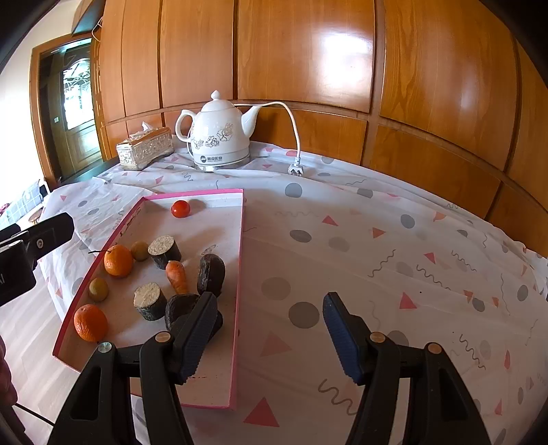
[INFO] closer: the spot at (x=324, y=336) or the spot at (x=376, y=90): The spot at (x=324, y=336).
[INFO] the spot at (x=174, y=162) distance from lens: 0.55 metres.
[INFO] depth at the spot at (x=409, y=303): 0.20 metres.
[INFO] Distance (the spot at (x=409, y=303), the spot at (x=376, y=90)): 0.43 metres.
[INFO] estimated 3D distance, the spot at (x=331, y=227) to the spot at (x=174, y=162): 0.49 metres.
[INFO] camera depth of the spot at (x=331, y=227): 0.31 metres.
